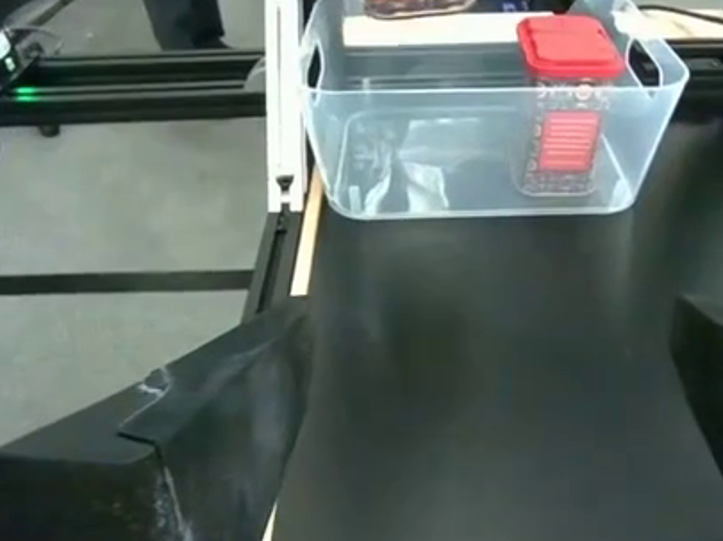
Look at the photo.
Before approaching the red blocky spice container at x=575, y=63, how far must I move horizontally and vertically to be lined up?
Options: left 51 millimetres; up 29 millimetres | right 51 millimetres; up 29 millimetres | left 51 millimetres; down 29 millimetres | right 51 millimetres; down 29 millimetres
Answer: right 51 millimetres; up 29 millimetres
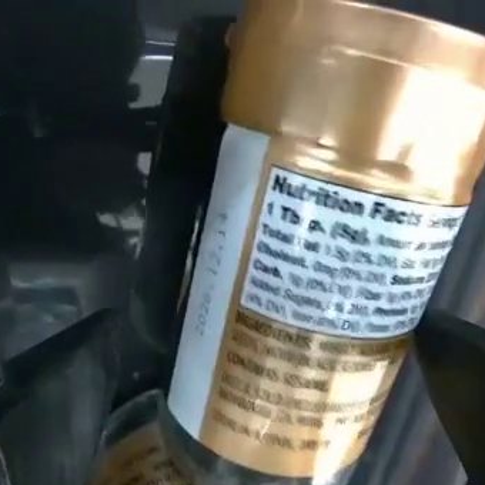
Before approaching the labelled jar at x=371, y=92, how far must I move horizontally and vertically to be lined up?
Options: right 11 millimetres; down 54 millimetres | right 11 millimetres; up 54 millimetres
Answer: right 11 millimetres; up 54 millimetres
